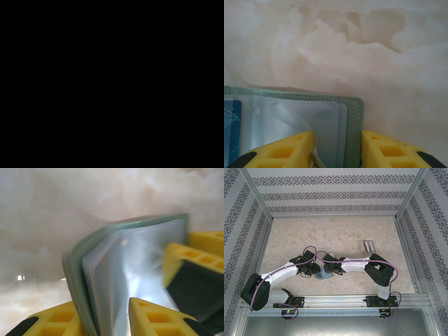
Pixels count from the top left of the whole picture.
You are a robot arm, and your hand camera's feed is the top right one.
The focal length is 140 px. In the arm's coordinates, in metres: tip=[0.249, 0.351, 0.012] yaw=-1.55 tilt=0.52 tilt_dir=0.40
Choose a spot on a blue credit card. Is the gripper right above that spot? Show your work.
Blue credit card: pixel (232, 133)
Spot straight below the gripper: (337, 137)
Error right in the image ≈ -0.078 m
Error up in the image ≈ 0.001 m
Image right, in the arm's axes = (cos(yaw), sin(yaw)) = (cos(-1.55), sin(-1.55)) = (0.021, -1.000)
Image up, in the arm's axes = (-sin(yaw), cos(yaw)) = (1.000, 0.021)
Move = error right × image right + error up × image up = -0.078 × (0.021, -1.000) + 0.001 × (1.000, 0.021) = (-0.001, 0.078) m
Target = tip + move = (0.249, 0.351) + (-0.001, 0.078) = (0.248, 0.429) m
Length of the move = √((-0.001)² + 0.078²) = 0.078 m
Lined up (within 0.02 m)? 0.078 ≥ 0.02, so no
